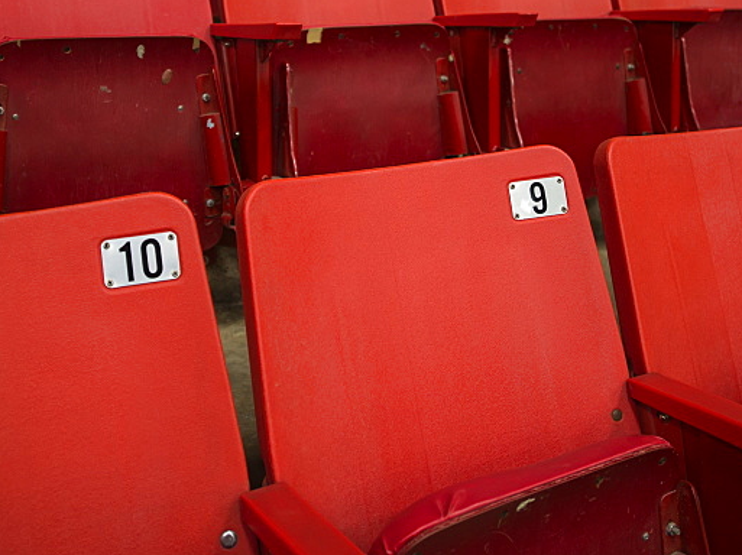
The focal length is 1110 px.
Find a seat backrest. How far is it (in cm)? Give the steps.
Position in the image: (425, 330)
Edge pixels: (255, 382), (599, 275)
Size in pixels = sqrt((599 - 255)^2 + (382 - 275)^2) = 360 px
Actual size ≈ 45.5 cm
Distance = focal length * actual size / size in pixels = 1110 * 45.5 / 360 = 140.3 cm
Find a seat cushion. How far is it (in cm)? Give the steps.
Position in the image: (501, 493)
Edge pixels: (371, 545), (657, 438)
Size in pixels = sqrt((657 - 371)^2 + (545 - 438)^2) = 305 px
Actual size ≈ 33.9 cm
Distance = focal length * actual size / size in pixels = 1110 * 33.9 / 305 = 123.4 cm
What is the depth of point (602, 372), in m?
1.487
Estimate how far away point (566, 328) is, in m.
1.491
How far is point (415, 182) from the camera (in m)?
1.472
